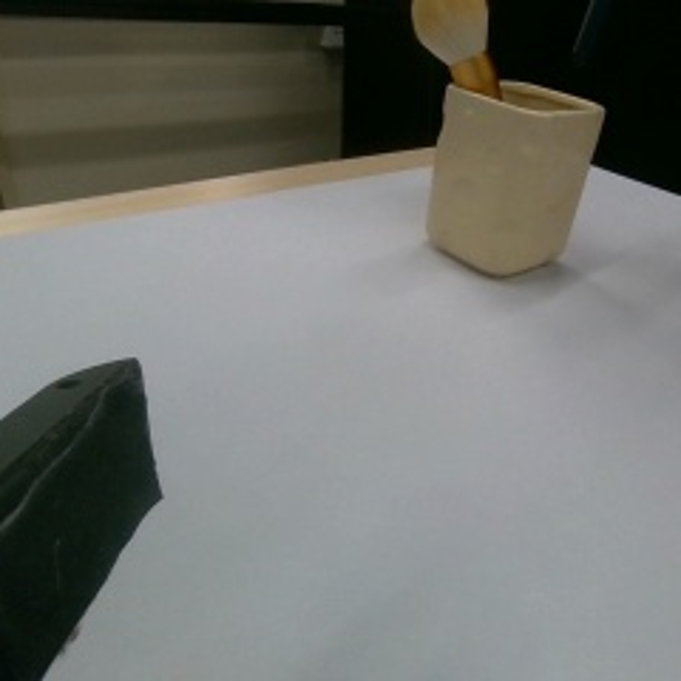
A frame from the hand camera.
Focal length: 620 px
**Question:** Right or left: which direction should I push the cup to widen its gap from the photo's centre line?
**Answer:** right

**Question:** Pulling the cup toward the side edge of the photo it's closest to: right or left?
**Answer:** right

